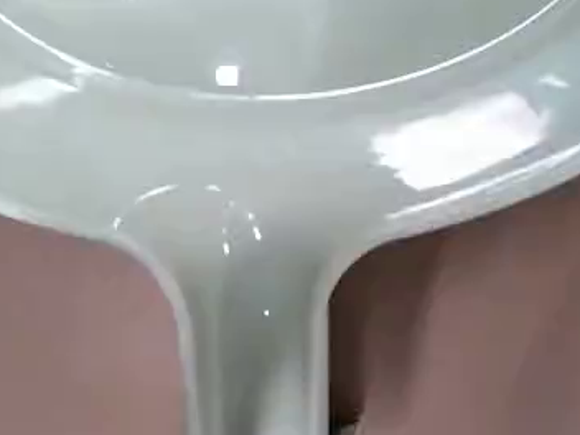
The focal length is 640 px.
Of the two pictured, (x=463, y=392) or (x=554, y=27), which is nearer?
(x=554, y=27)

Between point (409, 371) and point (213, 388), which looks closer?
point (213, 388)

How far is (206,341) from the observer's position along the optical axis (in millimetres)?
123

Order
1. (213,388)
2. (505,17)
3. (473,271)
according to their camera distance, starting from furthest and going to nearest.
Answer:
(473,271) > (505,17) > (213,388)

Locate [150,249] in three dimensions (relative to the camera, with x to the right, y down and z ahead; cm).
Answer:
(-2.7, 0.6, 12.5)

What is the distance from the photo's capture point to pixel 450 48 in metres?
0.150

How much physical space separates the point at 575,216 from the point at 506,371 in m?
0.054

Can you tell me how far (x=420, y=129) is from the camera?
0.144 m

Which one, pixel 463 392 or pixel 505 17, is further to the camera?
pixel 463 392

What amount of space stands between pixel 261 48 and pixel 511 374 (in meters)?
0.125

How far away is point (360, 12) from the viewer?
151 millimetres

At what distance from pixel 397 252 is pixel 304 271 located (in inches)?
2.49

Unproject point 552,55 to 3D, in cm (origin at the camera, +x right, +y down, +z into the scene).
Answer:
(5.6, -3.5, 14.0)

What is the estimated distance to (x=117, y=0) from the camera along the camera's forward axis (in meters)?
0.155

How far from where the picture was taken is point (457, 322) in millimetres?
191

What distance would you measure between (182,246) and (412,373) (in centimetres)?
10.3

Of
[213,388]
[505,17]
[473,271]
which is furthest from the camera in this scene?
[473,271]

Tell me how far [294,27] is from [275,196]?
0.141 feet

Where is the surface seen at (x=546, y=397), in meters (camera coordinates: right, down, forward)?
(0.082, 0.058, 0.198)

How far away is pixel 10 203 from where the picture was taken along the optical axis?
0.394 ft

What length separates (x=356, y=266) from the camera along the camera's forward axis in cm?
18.7

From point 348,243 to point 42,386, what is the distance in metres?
0.141

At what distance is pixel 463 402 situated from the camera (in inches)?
7.96
